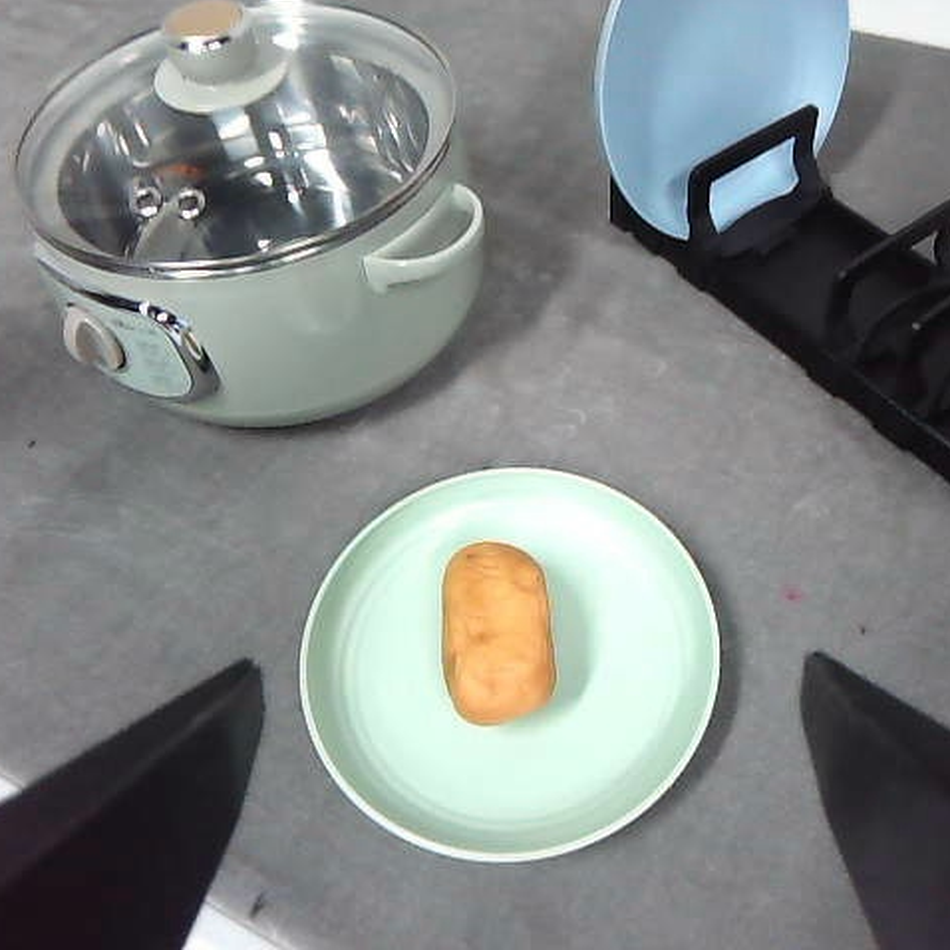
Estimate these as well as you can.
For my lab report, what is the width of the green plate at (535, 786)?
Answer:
About 19.9 cm
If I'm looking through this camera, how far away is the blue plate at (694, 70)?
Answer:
About 56.3 cm
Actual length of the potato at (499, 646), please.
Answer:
About 8.4 cm
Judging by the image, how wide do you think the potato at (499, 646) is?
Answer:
About 4.9 cm
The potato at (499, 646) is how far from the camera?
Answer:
About 39.8 cm
